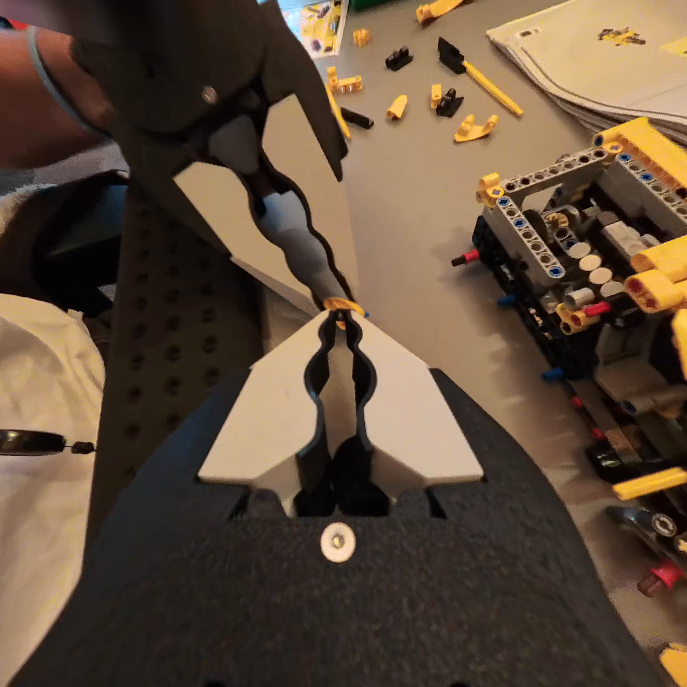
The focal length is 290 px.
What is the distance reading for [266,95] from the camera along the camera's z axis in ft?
0.420

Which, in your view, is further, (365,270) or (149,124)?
(365,270)

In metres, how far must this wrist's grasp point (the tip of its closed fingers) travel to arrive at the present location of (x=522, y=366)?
0.106

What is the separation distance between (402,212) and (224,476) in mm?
210

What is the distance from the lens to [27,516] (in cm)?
15.9

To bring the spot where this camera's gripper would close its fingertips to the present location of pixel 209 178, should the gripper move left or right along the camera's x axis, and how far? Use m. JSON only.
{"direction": "left", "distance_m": 0.061}

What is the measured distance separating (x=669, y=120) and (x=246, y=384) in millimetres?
272

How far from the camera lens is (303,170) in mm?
138

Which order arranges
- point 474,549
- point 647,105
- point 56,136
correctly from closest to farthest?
point 474,549 → point 647,105 → point 56,136

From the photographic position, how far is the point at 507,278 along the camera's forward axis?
0.173 metres

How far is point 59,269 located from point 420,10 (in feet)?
1.460

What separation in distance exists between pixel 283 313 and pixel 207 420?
0.129 metres

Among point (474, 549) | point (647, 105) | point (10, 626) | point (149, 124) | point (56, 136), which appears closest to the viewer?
point (474, 549)

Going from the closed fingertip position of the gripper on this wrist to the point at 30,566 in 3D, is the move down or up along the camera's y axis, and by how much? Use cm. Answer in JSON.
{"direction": "down", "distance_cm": 13.4}

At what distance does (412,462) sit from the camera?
67mm

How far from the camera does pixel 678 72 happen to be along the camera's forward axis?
209mm

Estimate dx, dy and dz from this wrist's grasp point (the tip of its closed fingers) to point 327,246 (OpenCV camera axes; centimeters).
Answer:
(-0.8, -3.7, 0.4)

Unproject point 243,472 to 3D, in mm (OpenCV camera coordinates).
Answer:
(-22, 29, 65)

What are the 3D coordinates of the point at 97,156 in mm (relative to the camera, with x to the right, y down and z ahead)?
(-1256, -952, 1471)

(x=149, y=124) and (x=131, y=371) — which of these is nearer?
(x=149, y=124)

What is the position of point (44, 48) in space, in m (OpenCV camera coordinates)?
(-0.183, -0.181, 0.177)

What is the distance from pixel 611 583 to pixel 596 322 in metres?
0.112

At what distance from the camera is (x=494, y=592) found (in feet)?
0.144

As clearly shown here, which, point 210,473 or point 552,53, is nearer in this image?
point 210,473

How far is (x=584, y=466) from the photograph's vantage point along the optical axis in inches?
5.50

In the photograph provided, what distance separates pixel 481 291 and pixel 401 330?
5.6 centimetres

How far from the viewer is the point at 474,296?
18.2 centimetres
